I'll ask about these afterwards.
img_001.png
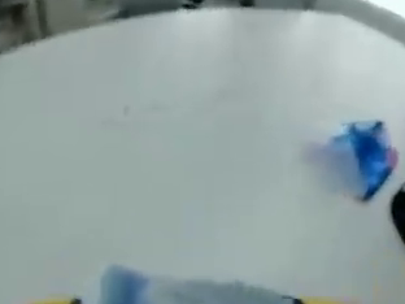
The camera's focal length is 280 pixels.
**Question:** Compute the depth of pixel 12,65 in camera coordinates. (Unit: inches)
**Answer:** 21.0 inches

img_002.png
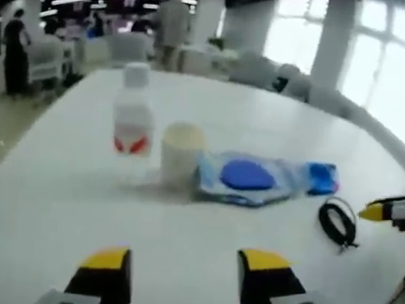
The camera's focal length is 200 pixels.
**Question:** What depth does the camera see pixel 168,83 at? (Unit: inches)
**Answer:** 31.3 inches

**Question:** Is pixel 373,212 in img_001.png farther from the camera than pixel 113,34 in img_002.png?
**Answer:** no

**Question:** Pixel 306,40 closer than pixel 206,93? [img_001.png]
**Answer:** no

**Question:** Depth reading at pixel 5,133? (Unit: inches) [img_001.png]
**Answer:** 12.9 inches

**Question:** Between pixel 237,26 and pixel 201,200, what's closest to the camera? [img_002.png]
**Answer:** pixel 201,200

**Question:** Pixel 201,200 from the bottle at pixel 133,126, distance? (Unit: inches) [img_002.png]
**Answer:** 5.8 inches

